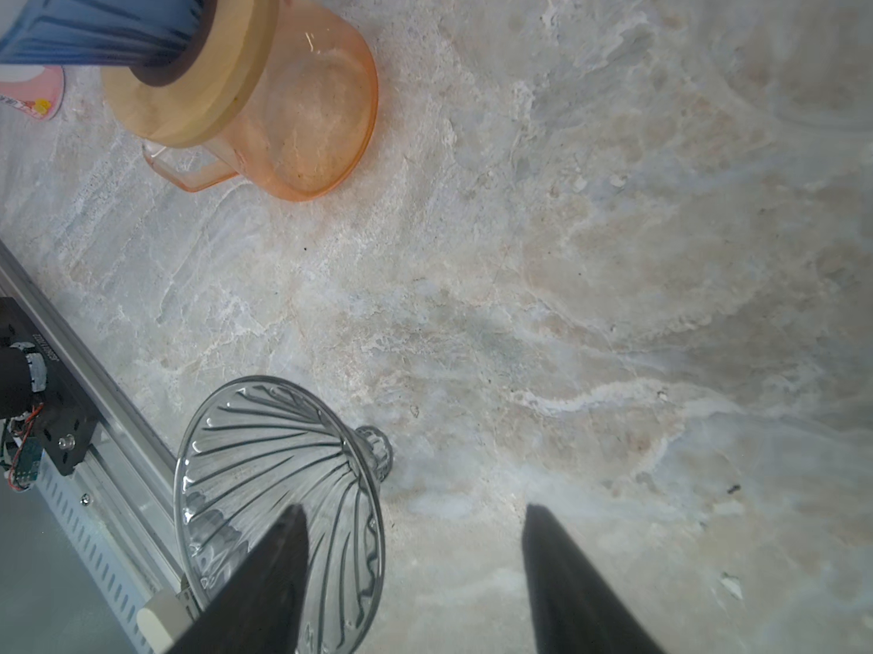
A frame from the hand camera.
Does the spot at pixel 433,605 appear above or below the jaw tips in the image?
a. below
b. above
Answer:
a.
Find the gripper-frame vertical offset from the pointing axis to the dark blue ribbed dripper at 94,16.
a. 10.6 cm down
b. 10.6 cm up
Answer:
b.
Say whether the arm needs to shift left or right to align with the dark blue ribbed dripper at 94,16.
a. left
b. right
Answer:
a.
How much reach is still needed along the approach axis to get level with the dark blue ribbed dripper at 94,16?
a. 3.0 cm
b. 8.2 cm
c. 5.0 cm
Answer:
b.
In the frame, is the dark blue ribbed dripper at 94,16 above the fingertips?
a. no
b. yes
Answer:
b.
